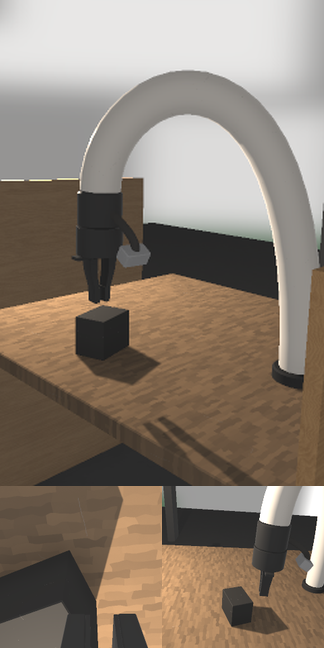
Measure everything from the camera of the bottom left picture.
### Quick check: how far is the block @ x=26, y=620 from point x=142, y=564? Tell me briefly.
I get 12 centimeters.

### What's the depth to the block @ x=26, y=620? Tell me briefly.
Somewhere near 17 centimeters.

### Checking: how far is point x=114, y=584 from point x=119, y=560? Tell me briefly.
Somewhere around 3 centimeters.

